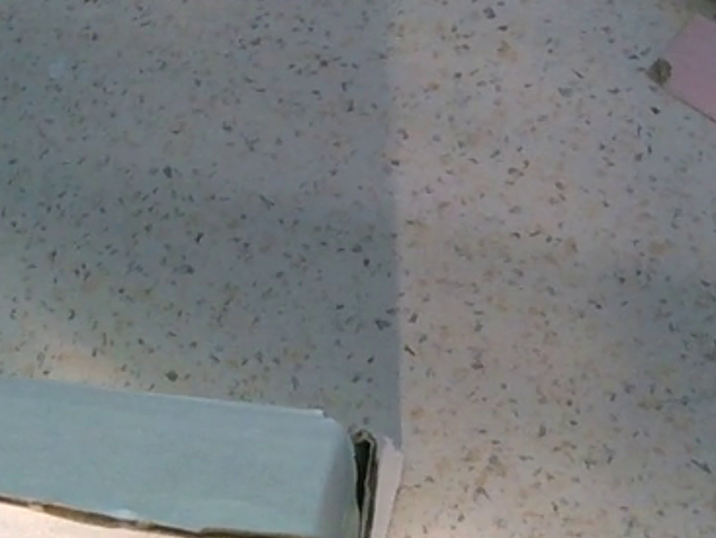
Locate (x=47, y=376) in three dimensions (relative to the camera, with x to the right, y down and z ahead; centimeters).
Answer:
(-10.7, 3.7, 25.7)

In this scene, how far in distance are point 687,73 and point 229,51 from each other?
6.12 inches

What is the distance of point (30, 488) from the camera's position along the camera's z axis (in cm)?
9.6

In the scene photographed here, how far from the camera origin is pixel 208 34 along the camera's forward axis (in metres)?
0.29

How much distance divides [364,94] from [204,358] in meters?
0.10

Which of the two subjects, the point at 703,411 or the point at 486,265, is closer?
the point at 703,411

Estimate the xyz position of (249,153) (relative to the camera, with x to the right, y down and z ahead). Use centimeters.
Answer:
(-3.8, -4.0, 26.8)

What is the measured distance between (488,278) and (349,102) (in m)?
0.08

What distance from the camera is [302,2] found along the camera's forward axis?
284 millimetres

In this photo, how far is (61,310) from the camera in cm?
26.4

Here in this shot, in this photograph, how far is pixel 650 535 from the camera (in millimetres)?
204

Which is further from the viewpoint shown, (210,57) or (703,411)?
(210,57)

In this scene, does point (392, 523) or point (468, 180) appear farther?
point (468, 180)

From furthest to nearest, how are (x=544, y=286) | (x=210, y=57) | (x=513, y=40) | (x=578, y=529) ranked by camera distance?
(x=210, y=57), (x=513, y=40), (x=544, y=286), (x=578, y=529)

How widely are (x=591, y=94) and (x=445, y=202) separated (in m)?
0.06

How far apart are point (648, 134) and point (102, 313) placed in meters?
0.19

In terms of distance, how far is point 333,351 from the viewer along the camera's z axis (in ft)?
0.78

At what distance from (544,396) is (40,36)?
0.24m

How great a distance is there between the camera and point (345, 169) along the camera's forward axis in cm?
25.8

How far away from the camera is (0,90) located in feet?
0.99

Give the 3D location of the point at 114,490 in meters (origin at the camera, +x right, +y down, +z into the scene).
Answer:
(-0.032, 0.029, 0.096)

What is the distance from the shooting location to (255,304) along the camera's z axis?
249 millimetres

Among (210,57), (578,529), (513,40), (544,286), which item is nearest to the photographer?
(578,529)
